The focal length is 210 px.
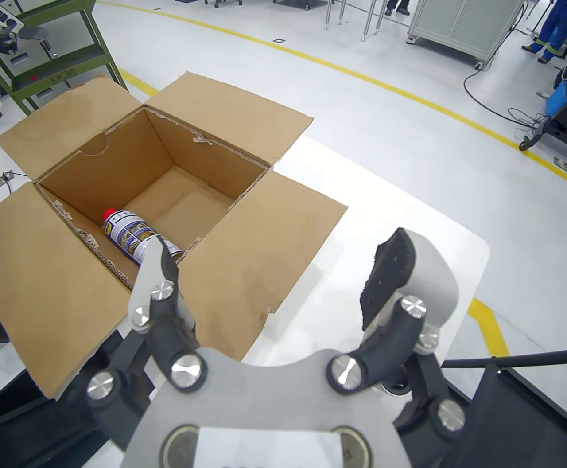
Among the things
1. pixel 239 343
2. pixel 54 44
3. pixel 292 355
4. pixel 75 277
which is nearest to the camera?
pixel 239 343

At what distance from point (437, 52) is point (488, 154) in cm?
179.4

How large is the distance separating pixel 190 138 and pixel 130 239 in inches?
8.09

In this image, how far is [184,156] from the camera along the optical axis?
45.6cm

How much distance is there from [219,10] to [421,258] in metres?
4.403

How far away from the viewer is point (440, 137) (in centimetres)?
153.0

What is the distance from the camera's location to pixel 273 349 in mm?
338

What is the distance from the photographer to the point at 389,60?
7.049 ft

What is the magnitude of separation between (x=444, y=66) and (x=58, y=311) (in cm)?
340.9

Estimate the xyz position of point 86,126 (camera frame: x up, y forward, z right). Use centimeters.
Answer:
(17.8, 36.0, -33.5)

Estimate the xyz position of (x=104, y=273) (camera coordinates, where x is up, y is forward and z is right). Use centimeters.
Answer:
(-5.3, 23.6, -19.2)

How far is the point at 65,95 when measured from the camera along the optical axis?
1.214ft

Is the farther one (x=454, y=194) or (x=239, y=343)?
(x=454, y=194)

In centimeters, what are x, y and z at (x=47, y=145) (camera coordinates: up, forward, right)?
(14.0, 33.6, -38.6)

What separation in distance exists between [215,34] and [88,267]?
3.334 m

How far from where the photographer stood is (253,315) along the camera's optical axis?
0.205m

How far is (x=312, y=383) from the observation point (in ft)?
0.182

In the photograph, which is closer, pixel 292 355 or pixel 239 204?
pixel 239 204

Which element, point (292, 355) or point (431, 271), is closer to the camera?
point (431, 271)

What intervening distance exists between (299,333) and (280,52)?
9.160 feet

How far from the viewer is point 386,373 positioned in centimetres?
6.1

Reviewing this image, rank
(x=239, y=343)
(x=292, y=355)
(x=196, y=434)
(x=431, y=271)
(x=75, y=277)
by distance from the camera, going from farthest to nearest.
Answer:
(x=292, y=355) > (x=75, y=277) > (x=239, y=343) > (x=431, y=271) > (x=196, y=434)

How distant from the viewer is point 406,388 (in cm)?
24.8
